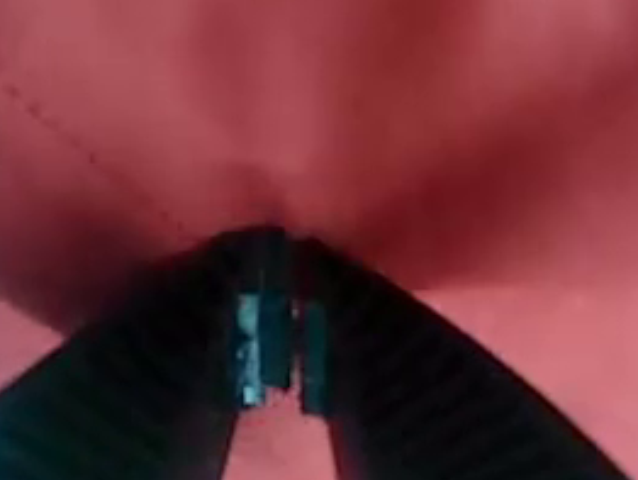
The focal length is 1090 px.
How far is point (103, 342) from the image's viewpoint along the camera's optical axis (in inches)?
4.46

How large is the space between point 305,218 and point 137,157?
0.021 meters

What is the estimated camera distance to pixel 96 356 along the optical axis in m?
0.111

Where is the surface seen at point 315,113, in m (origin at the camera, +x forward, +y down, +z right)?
(0.128, -0.015, 0.000)

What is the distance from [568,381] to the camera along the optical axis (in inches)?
5.49

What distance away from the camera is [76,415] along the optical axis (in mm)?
102

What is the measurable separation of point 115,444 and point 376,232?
1.82 inches

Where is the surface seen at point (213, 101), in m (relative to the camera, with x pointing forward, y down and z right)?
(0.126, -0.016, -0.012)

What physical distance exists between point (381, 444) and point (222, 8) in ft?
0.168

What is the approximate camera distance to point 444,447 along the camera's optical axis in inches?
3.91

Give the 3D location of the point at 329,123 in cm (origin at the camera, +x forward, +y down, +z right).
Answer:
(12.8, -1.4, 0.1)

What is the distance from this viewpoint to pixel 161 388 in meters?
0.107

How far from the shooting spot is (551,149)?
12.5 cm

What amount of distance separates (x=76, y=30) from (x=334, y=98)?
1.19 inches

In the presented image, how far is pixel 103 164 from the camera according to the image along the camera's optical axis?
0.421ft

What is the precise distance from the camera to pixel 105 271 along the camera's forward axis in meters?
0.134
